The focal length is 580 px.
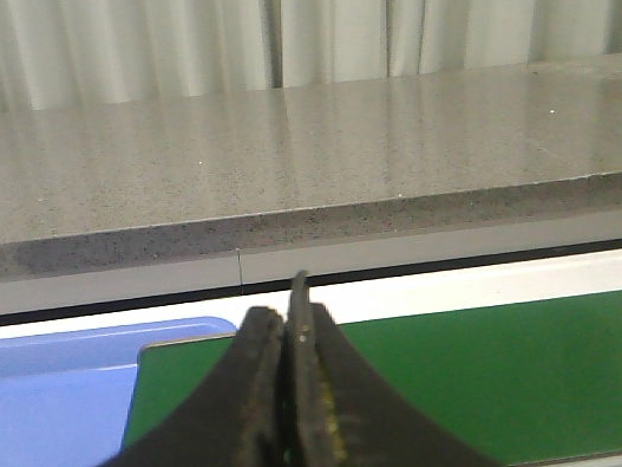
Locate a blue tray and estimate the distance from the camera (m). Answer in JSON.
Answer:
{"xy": [14, 425], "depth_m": 0.471}

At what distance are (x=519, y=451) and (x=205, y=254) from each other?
14.46 inches

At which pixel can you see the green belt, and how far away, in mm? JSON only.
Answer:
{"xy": [497, 364], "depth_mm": 405}

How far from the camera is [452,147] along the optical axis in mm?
765

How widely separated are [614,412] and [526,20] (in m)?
1.04

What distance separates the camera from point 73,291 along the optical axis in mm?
610

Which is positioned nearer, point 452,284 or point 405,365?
point 405,365

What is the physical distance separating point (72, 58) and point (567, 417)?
41.92 inches

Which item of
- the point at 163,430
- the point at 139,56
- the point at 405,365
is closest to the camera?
the point at 163,430

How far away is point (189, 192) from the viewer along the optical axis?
2.189 ft

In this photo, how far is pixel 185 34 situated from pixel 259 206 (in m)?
0.63

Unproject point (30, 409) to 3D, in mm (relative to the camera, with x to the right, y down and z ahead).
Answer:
(-235, 147, 486)

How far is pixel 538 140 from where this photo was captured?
2.493ft

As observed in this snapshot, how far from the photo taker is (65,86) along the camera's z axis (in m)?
1.12

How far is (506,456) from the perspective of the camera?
0.33 m

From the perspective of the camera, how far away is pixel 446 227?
632 millimetres

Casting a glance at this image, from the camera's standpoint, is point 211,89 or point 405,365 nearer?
point 405,365

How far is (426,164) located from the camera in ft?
2.31

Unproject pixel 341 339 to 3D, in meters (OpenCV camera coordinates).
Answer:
(0.005, 0.017, 0.096)
